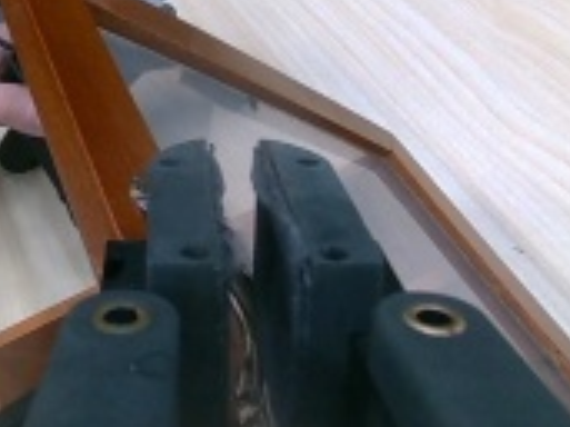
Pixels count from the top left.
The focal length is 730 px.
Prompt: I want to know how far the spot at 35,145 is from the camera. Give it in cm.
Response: 39.9 centimeters

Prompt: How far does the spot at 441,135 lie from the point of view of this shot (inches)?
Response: 15.7 inches

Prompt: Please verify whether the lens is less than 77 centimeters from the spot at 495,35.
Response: yep

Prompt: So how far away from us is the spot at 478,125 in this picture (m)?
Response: 0.396 meters

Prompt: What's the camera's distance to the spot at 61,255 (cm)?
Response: 38.8 centimeters

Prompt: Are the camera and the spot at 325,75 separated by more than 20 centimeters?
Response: yep

